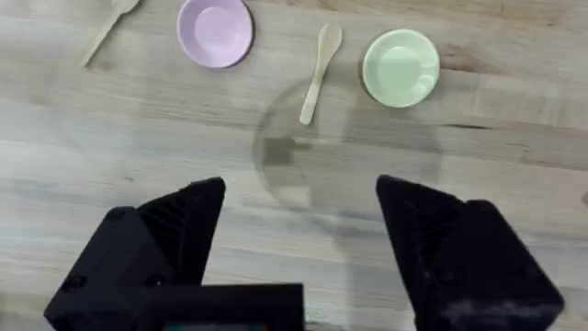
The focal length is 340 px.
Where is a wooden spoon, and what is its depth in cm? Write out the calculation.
Location: (317, 69)
Endpoints: (308, 124), (333, 24)
Size in the image = √((333 − 308)² + (124 − 24)²) = 103 px
Real size ≈ 10.9 cm
Distance = focal length × real size / size in the image = 340 × 10.9 / 103 = 36.0 cm
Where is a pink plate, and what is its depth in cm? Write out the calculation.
Location: (215, 30)
Endpoints: (177, 34), (254, 34)
Size in the image = 254 − 177 = 77 px
Real size ≈ 8.0 cm
Distance = focal length × real size / size in the image = 340 × 8.0 / 77 = 35.3 cm
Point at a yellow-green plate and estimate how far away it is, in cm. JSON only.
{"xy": [401, 66], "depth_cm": 35.4}
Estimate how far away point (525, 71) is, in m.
0.356
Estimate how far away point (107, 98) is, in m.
0.377
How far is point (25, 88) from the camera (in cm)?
37.8
